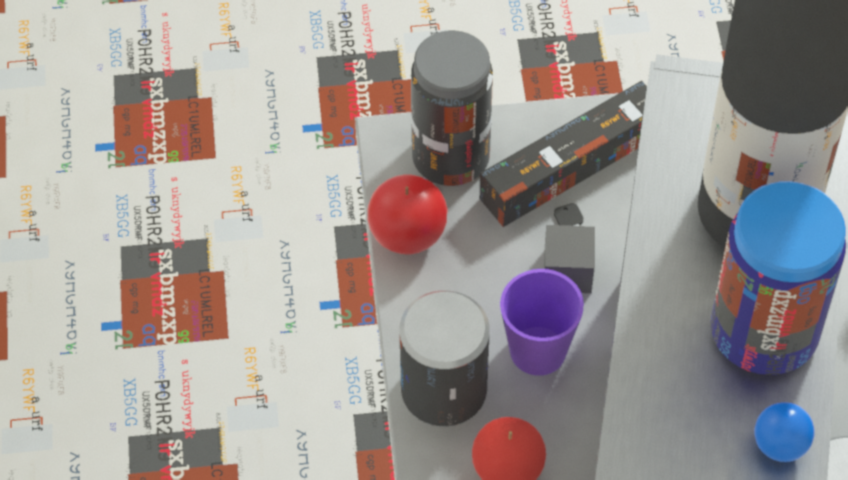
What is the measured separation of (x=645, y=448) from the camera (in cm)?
148.0

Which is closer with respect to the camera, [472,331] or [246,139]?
[472,331]

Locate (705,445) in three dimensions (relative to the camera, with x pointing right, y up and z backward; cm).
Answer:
(19.1, -14.0, -148.1)

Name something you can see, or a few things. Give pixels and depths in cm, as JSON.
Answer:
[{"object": "block", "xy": [571, 253], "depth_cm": 189.4}, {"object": "jar", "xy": [451, 107], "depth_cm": 187.4}]

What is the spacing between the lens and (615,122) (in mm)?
1968

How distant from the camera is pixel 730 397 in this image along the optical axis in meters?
1.50

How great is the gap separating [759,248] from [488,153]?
0.60m

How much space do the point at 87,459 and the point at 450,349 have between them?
113.3 centimetres

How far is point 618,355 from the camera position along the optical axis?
1519mm

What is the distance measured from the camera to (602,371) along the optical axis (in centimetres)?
188.0

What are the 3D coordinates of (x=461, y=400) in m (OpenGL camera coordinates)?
(0.031, -0.134, -1.814)

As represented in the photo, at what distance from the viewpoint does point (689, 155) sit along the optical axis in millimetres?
1609

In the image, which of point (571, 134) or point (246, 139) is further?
point (246, 139)

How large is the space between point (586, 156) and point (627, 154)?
0.204ft

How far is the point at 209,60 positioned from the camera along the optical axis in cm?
312.8

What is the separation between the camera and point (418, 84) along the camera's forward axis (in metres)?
1.88

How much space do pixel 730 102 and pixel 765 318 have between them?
14.5 cm

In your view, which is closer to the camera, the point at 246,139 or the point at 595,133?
the point at 595,133
